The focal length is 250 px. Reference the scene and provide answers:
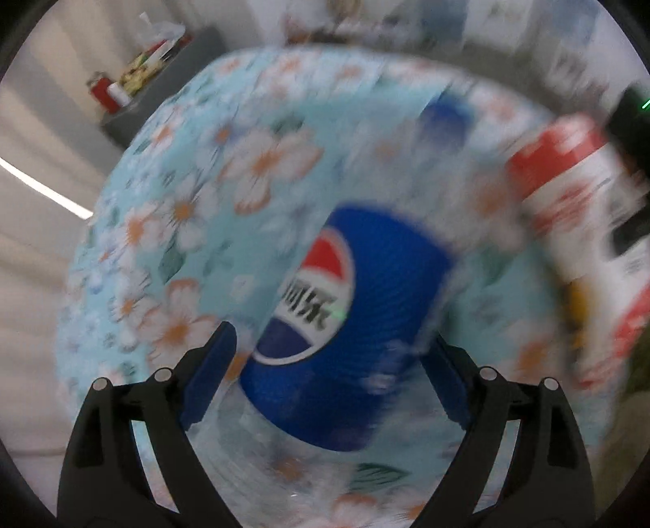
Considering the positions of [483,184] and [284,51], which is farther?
[284,51]

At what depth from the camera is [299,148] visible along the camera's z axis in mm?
155

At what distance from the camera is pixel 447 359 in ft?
0.259

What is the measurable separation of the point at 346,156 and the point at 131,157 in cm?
24.5

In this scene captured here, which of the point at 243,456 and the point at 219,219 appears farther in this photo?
the point at 219,219

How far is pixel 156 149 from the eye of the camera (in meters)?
0.192

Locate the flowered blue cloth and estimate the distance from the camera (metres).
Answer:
(183,211), 0.160 metres

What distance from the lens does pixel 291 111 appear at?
167 millimetres

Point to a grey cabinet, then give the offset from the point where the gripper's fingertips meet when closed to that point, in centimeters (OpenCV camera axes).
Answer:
(163, 94), offset (-52.5, -56.7, 41.6)

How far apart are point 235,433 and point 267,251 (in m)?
0.111

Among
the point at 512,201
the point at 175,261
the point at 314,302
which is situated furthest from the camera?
the point at 175,261

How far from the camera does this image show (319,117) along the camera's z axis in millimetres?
161

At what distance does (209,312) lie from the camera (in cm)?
13.7

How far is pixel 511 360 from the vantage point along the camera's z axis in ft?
0.323

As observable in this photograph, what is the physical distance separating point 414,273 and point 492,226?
88mm

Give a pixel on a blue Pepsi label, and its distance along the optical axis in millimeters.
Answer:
(345, 309), 67 millimeters

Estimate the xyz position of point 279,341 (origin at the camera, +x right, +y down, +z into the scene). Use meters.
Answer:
(-0.014, 0.025, 0.072)

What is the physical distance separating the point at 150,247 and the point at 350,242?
0.166 meters

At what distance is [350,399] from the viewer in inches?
2.35

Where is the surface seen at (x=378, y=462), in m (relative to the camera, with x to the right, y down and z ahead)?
(0.028, 0.108, 0.098)
